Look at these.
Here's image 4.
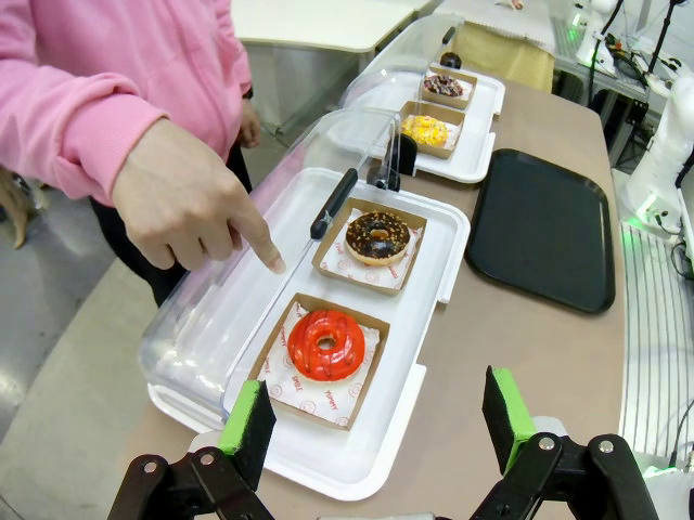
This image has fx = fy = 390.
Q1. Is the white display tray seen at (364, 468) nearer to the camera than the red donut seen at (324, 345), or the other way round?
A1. white display tray

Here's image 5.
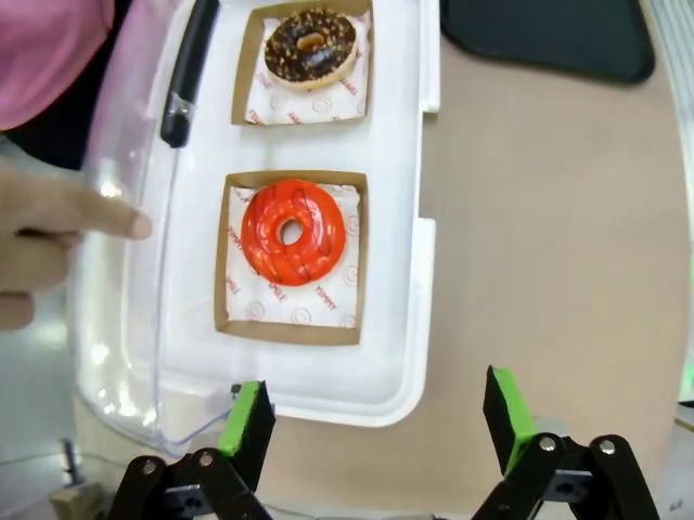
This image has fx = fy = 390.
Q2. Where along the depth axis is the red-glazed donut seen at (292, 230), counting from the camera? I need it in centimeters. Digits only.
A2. 34.3

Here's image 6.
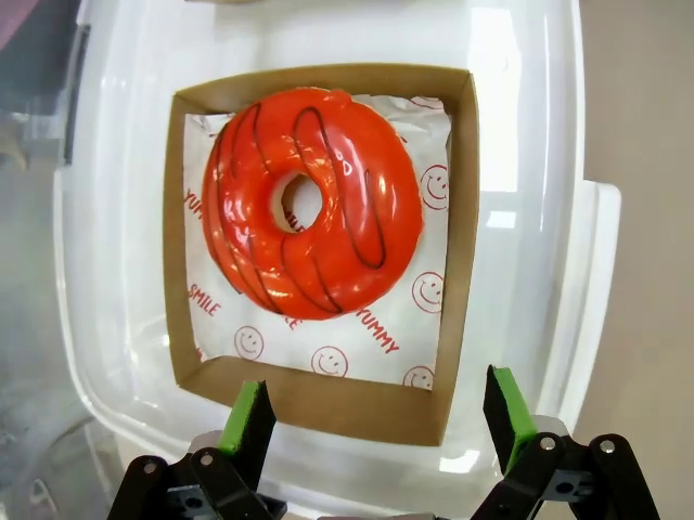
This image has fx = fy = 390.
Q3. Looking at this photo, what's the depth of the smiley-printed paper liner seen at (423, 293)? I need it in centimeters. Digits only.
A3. 16.8

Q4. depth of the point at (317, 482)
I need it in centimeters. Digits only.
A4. 19.5

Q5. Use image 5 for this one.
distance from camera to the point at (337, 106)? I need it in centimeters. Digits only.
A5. 35.3

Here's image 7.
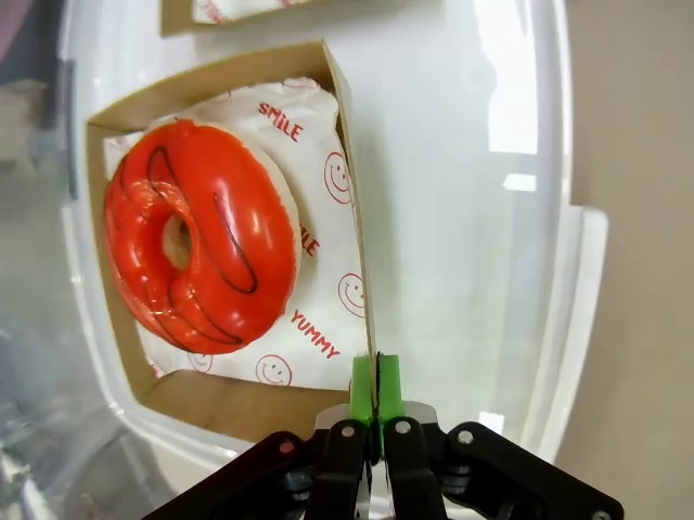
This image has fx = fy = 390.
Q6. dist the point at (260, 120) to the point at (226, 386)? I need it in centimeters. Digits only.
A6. 14.4

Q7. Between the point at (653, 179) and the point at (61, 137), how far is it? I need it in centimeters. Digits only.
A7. 34.3

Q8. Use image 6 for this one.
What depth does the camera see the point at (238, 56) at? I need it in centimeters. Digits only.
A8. 17.3

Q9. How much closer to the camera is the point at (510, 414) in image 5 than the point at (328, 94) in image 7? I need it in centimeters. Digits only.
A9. 3.8

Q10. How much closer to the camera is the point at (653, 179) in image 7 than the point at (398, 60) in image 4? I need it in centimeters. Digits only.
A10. 59.0

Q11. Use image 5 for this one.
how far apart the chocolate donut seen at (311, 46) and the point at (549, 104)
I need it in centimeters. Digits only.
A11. 24.3

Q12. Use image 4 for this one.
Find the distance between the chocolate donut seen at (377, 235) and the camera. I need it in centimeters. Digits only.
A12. 57.2

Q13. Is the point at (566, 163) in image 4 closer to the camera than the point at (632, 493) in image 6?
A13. no

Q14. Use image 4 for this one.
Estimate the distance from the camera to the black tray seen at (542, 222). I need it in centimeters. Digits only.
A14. 62.9

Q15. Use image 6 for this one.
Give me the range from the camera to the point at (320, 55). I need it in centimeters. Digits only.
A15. 16.2

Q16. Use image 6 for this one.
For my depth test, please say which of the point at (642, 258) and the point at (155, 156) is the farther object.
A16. point at (155, 156)

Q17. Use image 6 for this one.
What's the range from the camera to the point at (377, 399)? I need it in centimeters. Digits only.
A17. 17.4

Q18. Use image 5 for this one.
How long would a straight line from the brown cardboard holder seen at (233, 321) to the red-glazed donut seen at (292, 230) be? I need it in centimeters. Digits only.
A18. 10.2

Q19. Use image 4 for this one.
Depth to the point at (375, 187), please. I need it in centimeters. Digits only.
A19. 62.2

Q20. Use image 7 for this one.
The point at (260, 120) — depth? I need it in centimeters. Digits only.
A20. 15.8

